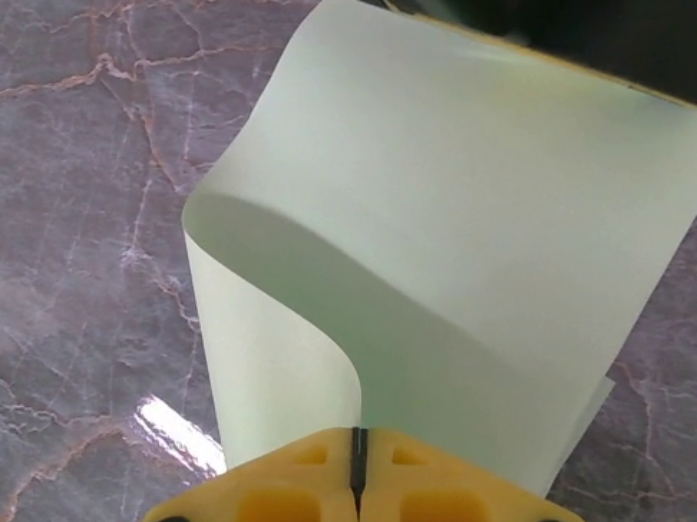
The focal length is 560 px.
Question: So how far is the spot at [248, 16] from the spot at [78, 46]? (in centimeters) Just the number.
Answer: 5.1

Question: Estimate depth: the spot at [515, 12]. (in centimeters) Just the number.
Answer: 5.0

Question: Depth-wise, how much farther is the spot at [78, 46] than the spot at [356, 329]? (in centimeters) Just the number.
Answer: 3.2

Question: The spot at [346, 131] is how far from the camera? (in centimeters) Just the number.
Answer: 12.8

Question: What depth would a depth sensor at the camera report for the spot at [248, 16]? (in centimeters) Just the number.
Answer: 14.0

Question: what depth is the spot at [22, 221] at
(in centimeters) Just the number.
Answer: 15.1

